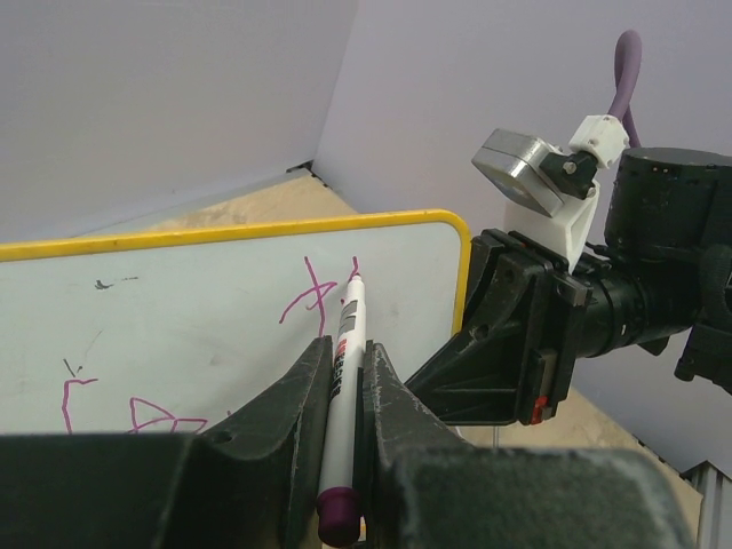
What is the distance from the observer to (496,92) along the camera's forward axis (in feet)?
1.854

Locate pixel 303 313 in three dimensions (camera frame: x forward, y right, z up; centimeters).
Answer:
(20.6, -3.2, -1.6)

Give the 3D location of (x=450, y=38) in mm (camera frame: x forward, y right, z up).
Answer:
(574, 99, 311)

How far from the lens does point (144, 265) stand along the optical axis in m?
0.171

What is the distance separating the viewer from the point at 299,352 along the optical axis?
0.396ft

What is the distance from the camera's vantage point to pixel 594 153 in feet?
0.658

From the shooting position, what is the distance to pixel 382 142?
70.2cm

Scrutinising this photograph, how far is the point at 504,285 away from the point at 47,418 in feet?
0.706

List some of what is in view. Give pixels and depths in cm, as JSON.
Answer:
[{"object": "white marker", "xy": [342, 378], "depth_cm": 12.2}]

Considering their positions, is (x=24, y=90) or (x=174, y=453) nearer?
(x=174, y=453)

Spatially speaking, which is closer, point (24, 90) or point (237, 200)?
point (24, 90)

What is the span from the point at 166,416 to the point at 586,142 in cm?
22.6

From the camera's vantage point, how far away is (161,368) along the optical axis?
190mm

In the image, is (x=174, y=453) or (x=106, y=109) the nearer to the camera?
(x=174, y=453)

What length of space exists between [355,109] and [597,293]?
55.9 cm

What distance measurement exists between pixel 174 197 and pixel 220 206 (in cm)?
5.9

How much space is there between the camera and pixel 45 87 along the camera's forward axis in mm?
398

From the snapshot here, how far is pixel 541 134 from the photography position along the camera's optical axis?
552 millimetres
